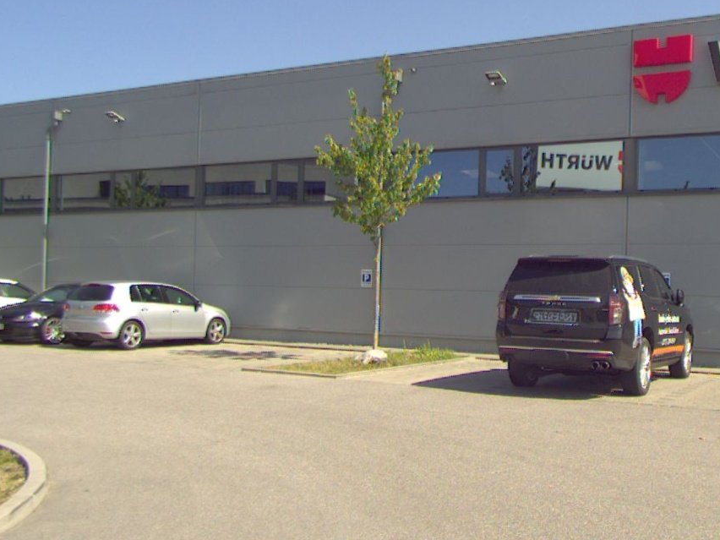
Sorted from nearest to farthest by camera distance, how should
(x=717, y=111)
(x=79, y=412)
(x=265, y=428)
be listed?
(x=265, y=428) < (x=79, y=412) < (x=717, y=111)

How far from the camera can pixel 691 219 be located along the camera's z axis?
629 inches

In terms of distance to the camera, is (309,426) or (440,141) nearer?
(309,426)

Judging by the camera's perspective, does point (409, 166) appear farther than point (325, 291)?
No

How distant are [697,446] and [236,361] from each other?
8.90 meters

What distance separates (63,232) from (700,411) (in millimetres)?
21290

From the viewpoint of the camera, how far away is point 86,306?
60.8 feet

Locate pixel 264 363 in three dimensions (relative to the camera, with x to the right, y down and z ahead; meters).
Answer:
(-1.55, 1.50, 14.10)

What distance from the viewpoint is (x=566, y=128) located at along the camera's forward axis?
57.4ft

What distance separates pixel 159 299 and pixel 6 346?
3336mm

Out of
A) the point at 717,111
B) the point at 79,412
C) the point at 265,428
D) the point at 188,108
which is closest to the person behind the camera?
the point at 265,428

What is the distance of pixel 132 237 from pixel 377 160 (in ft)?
36.6

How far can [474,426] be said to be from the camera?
8.43 metres

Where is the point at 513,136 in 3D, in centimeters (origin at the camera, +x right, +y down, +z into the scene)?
(341, -284, 1816)

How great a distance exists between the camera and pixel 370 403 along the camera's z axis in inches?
396

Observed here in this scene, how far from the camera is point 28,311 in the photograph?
20109 mm

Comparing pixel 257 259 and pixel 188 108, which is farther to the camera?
pixel 188 108

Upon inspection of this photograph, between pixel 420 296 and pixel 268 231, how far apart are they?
187 inches

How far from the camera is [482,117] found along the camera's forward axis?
60.9 feet

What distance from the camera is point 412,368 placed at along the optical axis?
547 inches

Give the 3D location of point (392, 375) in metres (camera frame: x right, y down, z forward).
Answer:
(0.52, 1.58, 12.89)

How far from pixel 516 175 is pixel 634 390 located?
10476 mm

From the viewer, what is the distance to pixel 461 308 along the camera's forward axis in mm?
18749
